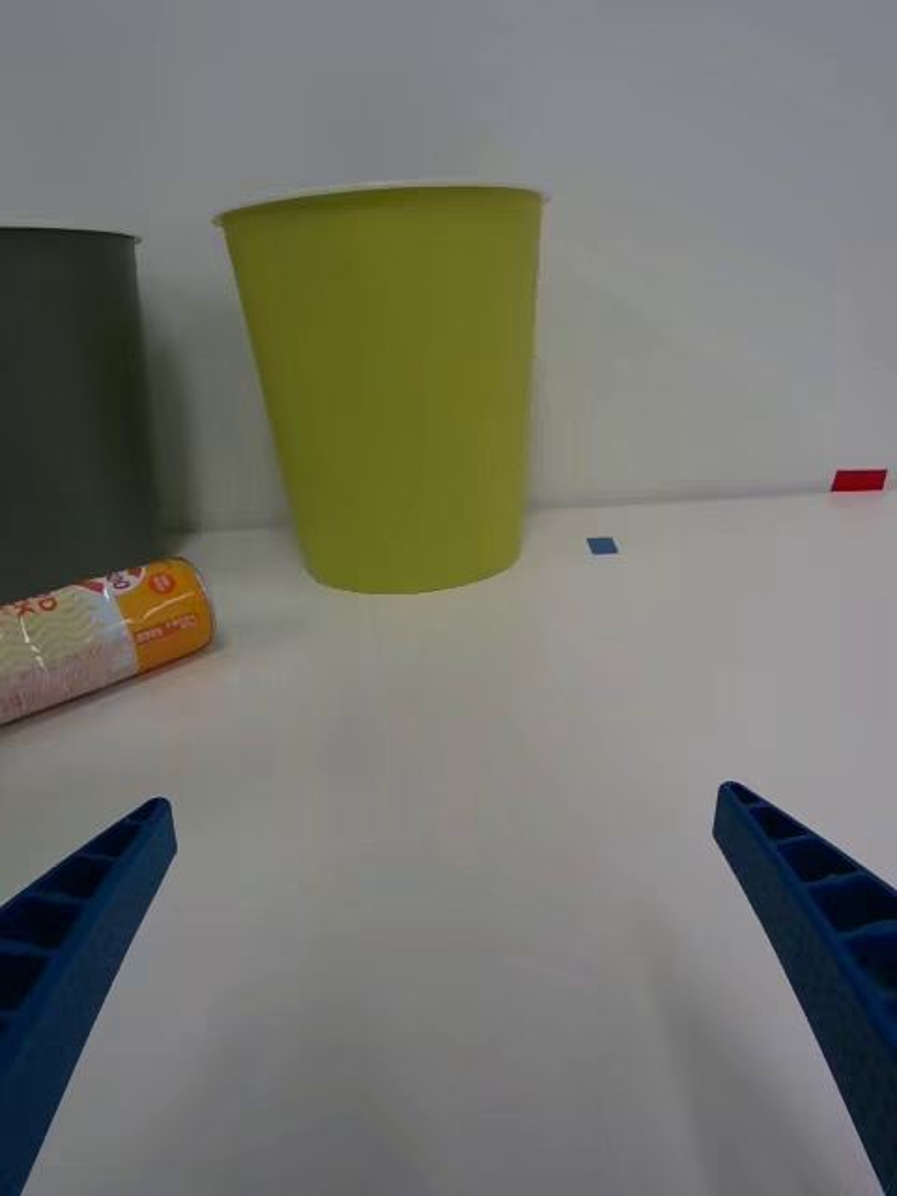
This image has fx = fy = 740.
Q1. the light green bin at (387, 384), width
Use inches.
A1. 6.7 inches

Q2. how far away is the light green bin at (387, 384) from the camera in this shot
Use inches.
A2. 16.2 inches

